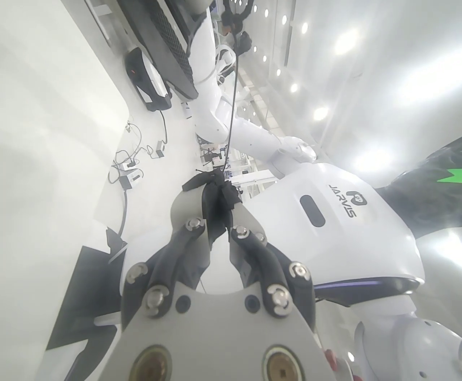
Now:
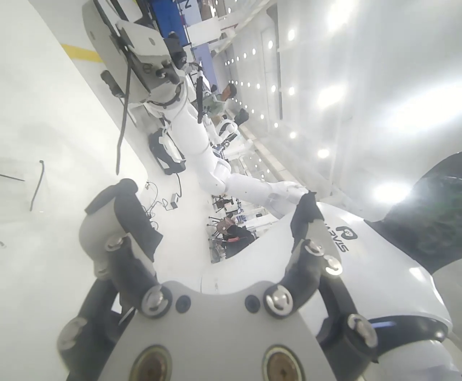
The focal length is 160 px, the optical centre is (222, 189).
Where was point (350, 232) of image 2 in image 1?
[360, 198]
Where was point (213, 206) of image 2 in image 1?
[201, 159]
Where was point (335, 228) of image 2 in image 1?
[345, 193]
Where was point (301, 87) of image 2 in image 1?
[316, 25]
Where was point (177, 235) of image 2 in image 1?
[162, 185]
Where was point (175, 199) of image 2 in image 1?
[162, 147]
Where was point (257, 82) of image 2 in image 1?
[266, 7]
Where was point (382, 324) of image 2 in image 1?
[368, 282]
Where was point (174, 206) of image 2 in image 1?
[160, 155]
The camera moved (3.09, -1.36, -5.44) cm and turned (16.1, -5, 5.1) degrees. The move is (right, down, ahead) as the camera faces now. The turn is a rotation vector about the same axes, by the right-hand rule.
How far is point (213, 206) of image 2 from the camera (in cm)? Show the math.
Match in image 1: (201, 159)
Lens distortion: small
With the camera's turn undone = (201, 159) rotated by (-16.1, 5, -5.1) degrees = (215, 206)
Shift in x = 215 − 213 = 2 px, too small to triangulate
Depth by eye ≈ 582.3 cm
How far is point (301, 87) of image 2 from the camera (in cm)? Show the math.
Match in image 1: (316, 25)
Lens distortion: small
With the camera's turn undone = (316, 25) rotated by (-16.1, 5, -5.1) degrees = (302, 87)
Shift in x = 302 − 301 = 1 px, too small to triangulate
Depth by eye ≈ 481.9 cm
